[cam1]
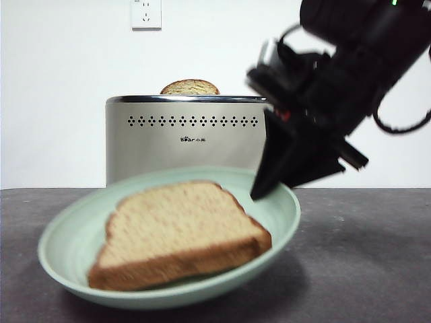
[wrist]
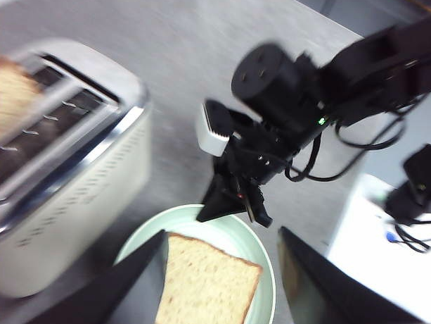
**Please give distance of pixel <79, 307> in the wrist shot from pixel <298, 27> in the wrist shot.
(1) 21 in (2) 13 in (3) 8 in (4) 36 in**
4

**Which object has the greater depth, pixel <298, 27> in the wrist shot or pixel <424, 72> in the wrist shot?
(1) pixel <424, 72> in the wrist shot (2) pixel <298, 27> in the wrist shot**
2

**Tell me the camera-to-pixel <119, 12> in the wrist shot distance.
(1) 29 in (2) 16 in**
1

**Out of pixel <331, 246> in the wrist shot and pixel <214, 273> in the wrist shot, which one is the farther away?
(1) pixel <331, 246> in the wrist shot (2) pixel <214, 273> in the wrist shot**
1

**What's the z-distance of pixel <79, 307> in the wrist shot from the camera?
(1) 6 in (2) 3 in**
2

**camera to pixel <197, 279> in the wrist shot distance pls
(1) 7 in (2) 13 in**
2

